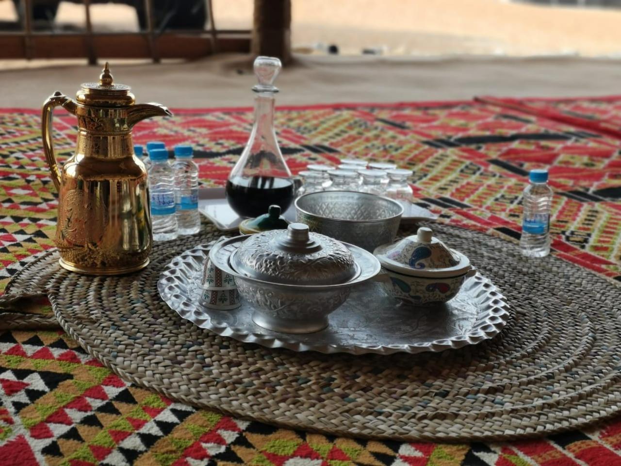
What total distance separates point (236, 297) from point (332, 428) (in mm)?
255

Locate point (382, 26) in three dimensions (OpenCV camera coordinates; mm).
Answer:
(647, -1854, 6684)

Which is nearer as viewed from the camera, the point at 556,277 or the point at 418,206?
the point at 556,277

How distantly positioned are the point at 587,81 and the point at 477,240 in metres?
2.95

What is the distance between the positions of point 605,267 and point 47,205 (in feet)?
3.63

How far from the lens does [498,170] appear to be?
214 cm

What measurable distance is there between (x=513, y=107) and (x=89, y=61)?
81.8 inches

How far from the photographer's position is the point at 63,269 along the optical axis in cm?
109

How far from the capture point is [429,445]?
745mm

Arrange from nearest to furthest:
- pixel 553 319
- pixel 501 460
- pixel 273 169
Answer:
pixel 501 460, pixel 553 319, pixel 273 169

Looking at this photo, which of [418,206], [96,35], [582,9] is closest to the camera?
[418,206]

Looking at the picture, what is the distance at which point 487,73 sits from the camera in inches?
162

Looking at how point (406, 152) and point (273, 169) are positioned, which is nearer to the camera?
point (273, 169)

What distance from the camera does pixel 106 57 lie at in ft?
12.5

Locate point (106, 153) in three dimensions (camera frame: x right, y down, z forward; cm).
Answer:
(-29, -11, 106)

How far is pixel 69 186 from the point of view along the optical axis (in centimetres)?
106

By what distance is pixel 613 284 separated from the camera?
1.22 metres

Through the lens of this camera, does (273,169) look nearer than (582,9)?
Yes

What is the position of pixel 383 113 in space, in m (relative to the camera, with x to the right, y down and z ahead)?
(0.28, -0.45, 2.83)

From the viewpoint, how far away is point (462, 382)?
2.74ft

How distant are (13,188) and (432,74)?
109 inches

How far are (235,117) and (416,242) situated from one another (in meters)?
1.72

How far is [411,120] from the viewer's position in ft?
9.01
